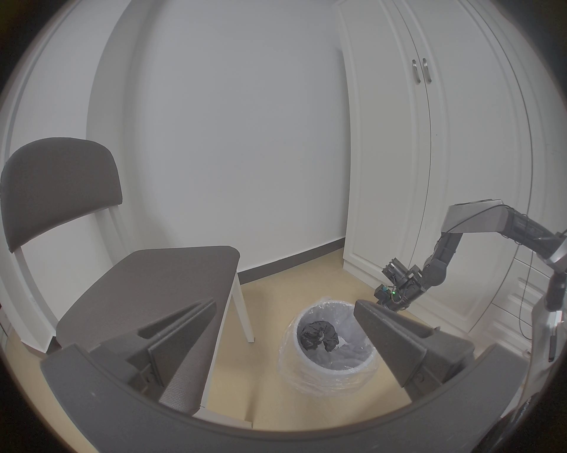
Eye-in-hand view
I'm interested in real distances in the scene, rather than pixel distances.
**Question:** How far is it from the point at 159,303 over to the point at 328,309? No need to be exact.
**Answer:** The distance is about 441 mm.

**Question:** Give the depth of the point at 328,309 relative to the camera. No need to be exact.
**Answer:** Looks like 432 mm.

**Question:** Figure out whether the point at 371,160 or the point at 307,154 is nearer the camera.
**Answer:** The point at 371,160 is in front.

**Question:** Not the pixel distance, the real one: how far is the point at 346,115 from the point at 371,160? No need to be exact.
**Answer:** Straight line: 516 mm.

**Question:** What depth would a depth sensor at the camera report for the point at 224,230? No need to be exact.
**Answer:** It's 736 mm away.

